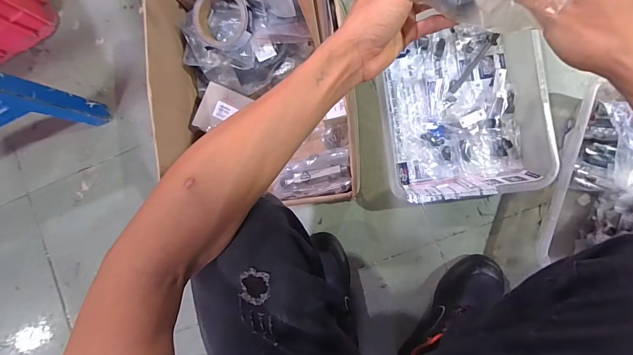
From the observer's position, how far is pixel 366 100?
661mm

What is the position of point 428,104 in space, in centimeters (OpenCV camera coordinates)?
(20.9, -13.7, 63.9)

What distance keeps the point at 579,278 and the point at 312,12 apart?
487 millimetres

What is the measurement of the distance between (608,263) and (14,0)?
0.965m

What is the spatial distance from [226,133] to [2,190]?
0.758m

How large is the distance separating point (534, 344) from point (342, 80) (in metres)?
0.298

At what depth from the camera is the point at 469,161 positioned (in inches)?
24.88

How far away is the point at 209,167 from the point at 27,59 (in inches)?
28.80

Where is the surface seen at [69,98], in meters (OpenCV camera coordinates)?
(-0.445, -0.143, 0.617)

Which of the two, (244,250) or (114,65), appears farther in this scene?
(114,65)

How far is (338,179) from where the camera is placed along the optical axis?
2.059 feet

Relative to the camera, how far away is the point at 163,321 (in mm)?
219

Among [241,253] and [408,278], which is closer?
[241,253]

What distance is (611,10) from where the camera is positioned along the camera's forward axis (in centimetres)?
22.8

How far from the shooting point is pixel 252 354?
30.6cm

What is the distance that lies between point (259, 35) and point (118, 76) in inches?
13.64

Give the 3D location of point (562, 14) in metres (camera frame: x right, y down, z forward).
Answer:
(0.176, -0.116, 0.244)

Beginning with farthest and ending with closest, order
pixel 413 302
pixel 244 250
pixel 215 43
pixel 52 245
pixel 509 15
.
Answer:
pixel 52 245 → pixel 413 302 → pixel 215 43 → pixel 509 15 → pixel 244 250

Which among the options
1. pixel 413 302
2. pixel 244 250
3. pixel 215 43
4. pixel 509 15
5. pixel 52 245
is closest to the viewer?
pixel 244 250

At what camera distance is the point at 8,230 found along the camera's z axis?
729 millimetres

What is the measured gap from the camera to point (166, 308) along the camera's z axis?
0.224 meters

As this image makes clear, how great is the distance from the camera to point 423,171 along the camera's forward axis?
2.123 ft

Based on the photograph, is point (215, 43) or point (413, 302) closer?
point (215, 43)
